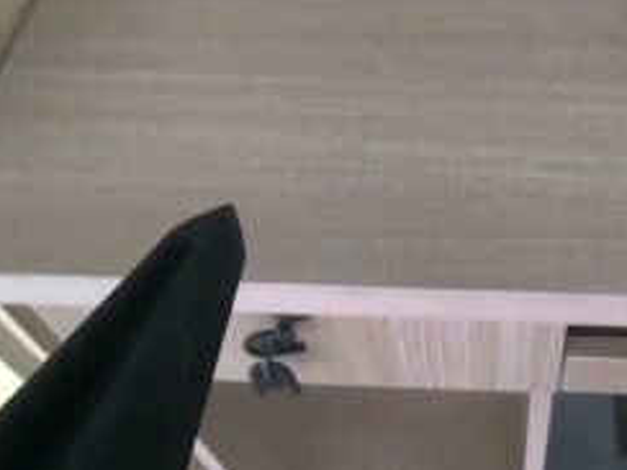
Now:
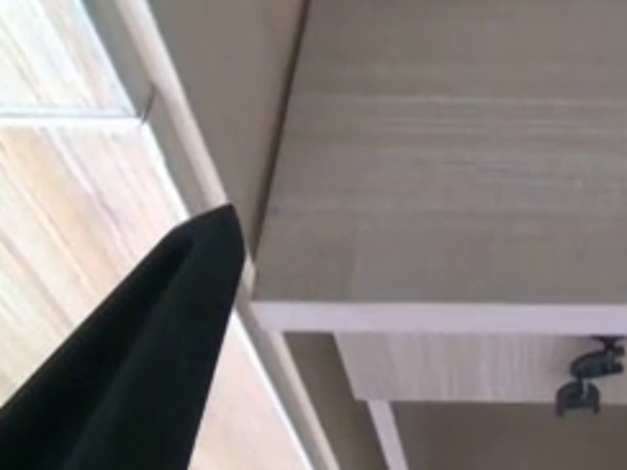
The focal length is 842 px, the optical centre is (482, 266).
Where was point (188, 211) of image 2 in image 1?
out of view
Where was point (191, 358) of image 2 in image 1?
on the gripper
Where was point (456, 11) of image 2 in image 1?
out of view
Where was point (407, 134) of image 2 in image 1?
[104, 109]
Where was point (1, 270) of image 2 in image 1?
out of view
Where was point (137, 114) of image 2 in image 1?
out of view
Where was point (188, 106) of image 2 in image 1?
out of view
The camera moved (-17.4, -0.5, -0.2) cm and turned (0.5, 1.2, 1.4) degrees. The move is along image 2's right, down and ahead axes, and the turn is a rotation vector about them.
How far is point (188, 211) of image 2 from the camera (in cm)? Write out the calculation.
Same point in image 1: out of view, so can't triangulate
Estimated depth ≈ 34.7 cm
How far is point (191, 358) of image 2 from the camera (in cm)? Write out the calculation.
Same point in image 1: it moves with the camera, so can't triangulate
Estimated depth ≈ 10.8 cm
